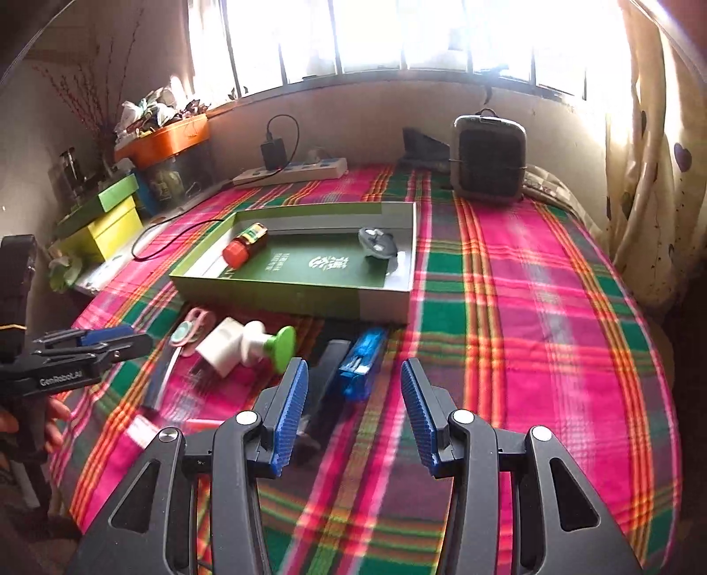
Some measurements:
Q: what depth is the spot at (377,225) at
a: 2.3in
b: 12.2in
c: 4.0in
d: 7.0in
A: b
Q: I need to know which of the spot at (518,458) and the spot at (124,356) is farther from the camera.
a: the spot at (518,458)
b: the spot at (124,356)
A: b
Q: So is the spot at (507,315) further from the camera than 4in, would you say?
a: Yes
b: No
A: a
